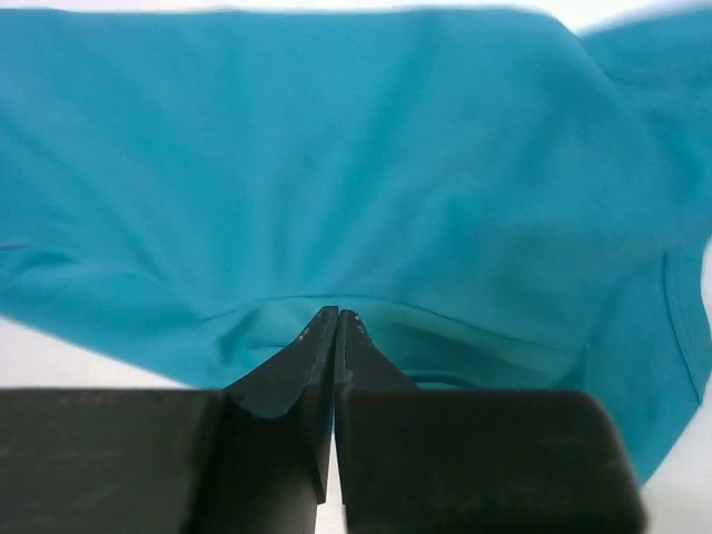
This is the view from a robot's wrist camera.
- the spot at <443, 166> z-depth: 0.186m.
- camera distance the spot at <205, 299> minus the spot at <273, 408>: 0.170m.
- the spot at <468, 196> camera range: 0.184m.
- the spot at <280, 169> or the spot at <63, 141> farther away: The spot at <63, 141>.
